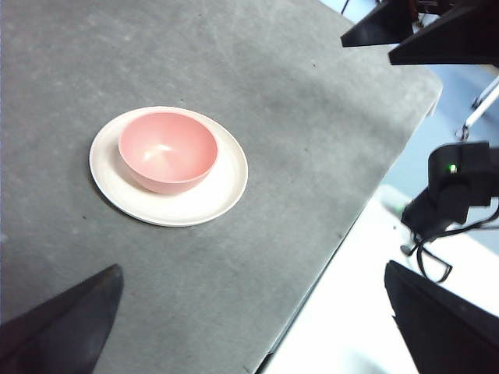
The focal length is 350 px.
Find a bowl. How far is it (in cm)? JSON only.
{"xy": [167, 151], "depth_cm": 48.8}
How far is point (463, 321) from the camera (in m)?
0.082
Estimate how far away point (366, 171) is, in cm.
60.0
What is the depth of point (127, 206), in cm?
42.1
